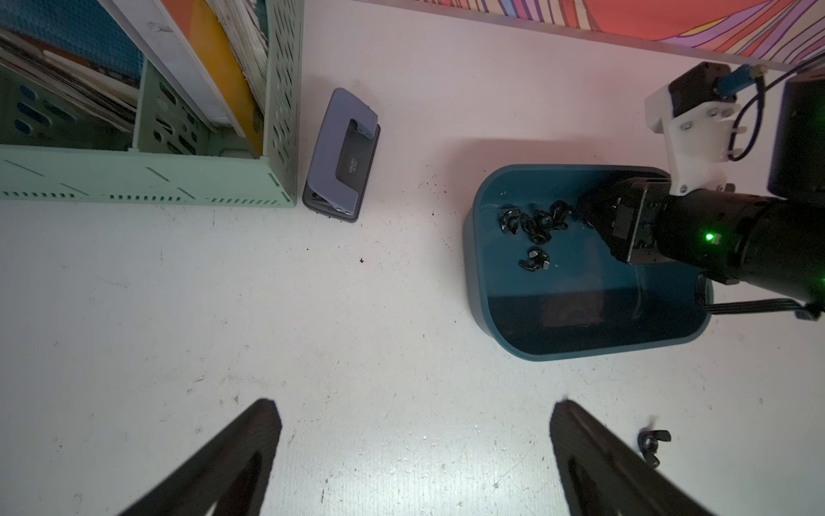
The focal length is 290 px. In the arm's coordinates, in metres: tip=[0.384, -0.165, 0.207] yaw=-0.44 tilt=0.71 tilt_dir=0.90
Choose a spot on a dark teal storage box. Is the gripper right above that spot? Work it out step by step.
Dark teal storage box: at (597, 305)
Where the gripper would land: (375, 354)
Gap right in the picture ≈ 0.252 m
Gap up in the picture ≈ 0.044 m
Picture right, in the arm's axes = (cos(yaw), sin(yaw)) = (cos(-0.44), sin(-0.44)) = (0.905, -0.426)
Picture up, in the arm's axes = (-sin(yaw), cos(yaw)) = (0.426, 0.905)
Move = gap right * picture right + gap up * picture up = 0.252 * (0.905, -0.426) + 0.044 * (0.426, 0.905) = (0.247, -0.068) m
Target = tip + move = (0.384, -0.165) + (0.247, -0.068) = (0.631, -0.233) m
Distance to move = sqrt(0.247^2 + (-0.068)^2) = 0.256 m
Lined up (within 0.02 m)? 0.256 >= 0.02, so no
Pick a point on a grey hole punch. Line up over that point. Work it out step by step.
Grey hole punch: at (325, 196)
Where the gripper would land: (375, 354)
Gap right in the picture ≈ -0.050 m
Gap up in the picture ≈ 0.130 m
Picture right, in the arm's axes = (cos(yaw), sin(yaw)) = (cos(-0.44), sin(-0.44)) = (0.905, -0.426)
Picture up, in the arm's axes = (-sin(yaw), cos(yaw)) = (0.426, 0.905)
Move = gap right * picture right + gap up * picture up = -0.050 * (0.905, -0.426) + 0.130 * (0.426, 0.905) = (0.010, 0.139) m
Target = tip + move = (0.384, -0.165) + (0.010, 0.139) = (0.394, -0.026) m
Distance to move = sqrt(0.010^2 + 0.139^2) = 0.139 m
Lined up to begin with (within 0.02 m)? 0.139 >= 0.02, so no
